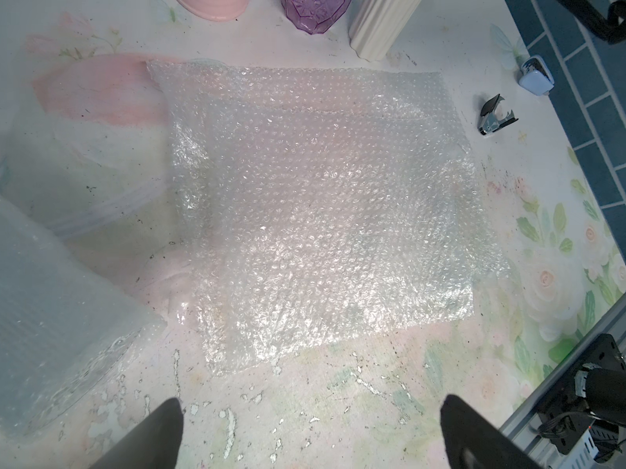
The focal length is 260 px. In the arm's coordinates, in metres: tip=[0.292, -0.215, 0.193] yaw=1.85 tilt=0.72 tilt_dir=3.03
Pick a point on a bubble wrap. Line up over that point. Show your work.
Bubble wrap: at (339, 237)
Where the gripper would land: (254, 337)
Offset right in the image ≈ 0.092 m
Offset up in the image ≈ 0.100 m
Image right, in the arm's axes = (cos(yaw), sin(yaw)) = (cos(1.85), sin(1.85)) = (-0.276, 0.961)
Image up, in the arm's axes = (-sin(yaw), cos(yaw)) = (-0.961, -0.276)
Move = offset right × image right + offset up × image up = 0.092 × (-0.276, 0.961) + 0.100 × (-0.961, -0.276) = (-0.121, 0.061) m
Goal = tip + move = (0.292, -0.215) + (-0.121, 0.061) = (0.171, -0.154) m
Distance to move = √((-0.121)² + 0.061²) = 0.136 m
Lined up to begin with (within 0.02 m)? 0.136 ≥ 0.02, so no
